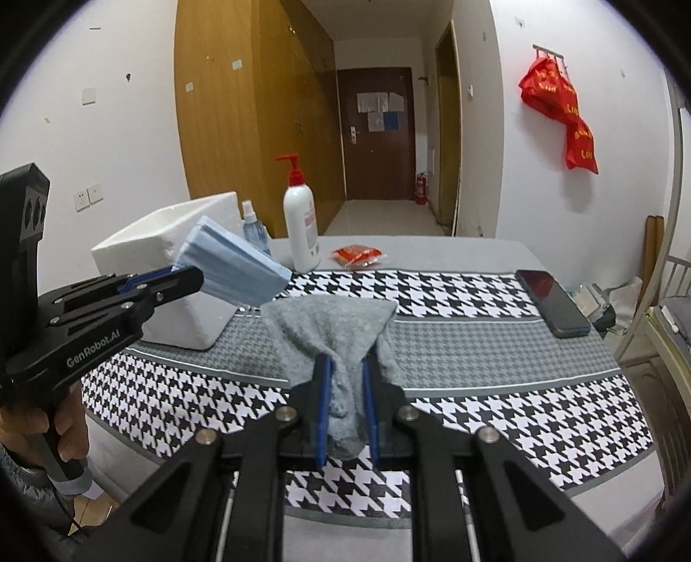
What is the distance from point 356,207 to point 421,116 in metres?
1.645

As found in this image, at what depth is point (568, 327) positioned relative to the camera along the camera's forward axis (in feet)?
0.851

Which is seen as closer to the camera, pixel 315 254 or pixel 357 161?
pixel 315 254

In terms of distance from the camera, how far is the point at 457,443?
0.204 ft

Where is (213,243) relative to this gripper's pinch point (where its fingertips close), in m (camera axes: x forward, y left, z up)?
(0.036, 0.093, 0.072)

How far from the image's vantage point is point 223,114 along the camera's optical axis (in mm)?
1138

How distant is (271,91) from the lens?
1.238 metres

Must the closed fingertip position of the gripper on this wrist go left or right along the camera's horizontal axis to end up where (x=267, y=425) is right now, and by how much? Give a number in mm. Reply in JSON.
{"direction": "left", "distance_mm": 24}

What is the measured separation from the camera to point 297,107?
1677mm

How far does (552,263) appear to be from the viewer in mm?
1208

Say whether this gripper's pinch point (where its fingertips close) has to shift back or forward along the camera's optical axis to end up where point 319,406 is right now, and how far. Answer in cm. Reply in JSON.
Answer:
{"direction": "back", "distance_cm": 5.0}

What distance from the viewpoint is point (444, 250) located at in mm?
484

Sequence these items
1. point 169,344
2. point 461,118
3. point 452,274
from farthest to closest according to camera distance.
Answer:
point 461,118, point 452,274, point 169,344

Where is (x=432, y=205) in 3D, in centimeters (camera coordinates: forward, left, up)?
(302.4, -106.8, 110.1)

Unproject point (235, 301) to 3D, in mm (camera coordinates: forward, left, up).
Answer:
(197, 88, -5)

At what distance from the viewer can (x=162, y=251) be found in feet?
0.728

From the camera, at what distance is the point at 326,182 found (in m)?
2.712

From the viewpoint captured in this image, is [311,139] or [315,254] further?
[311,139]

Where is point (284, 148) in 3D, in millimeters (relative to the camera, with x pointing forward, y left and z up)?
(1564, 418, 989)

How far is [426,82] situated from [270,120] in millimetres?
2512

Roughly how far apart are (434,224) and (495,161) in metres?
1.693

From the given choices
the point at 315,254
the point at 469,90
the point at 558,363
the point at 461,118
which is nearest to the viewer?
the point at 558,363

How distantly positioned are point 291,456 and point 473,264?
455 millimetres

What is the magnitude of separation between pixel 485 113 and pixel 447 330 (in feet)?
4.809

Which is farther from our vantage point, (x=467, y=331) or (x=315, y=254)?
(x=315, y=254)

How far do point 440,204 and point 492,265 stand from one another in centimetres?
249.6

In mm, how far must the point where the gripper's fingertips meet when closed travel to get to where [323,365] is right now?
28
